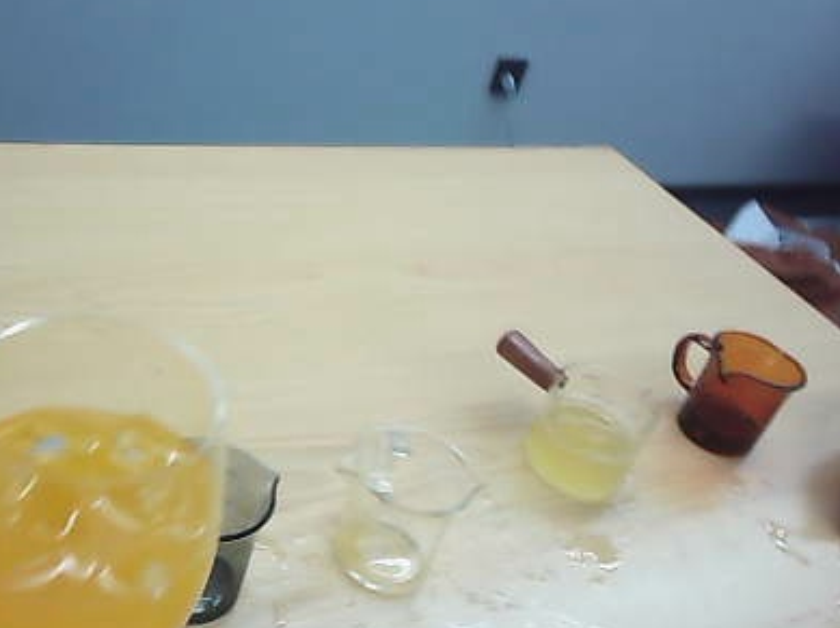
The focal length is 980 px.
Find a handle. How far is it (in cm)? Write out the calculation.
Location: (517, 350)
Endpoints: (501, 337), (558, 383)
Apparent size = √((558 - 501)² + (383 - 337)²) = 73 px
Actual size ≈ 4.5 cm
Depth = focal length · actual size / apparent size = 980 · 4.5 / 73 = 60.4 cm
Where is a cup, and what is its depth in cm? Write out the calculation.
Location: (748, 376)
Endpoints: (684, 432), (761, 338)
Apparent size = √((761 - 684)² + (432 - 338)²) = 122 px
Actual size ≈ 7.8 cm
Depth = focal length · actual size / apparent size = 980 · 7.8 / 122 = 62.7 cm
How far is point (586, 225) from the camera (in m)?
0.853
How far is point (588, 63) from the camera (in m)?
2.413
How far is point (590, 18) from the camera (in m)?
2.325
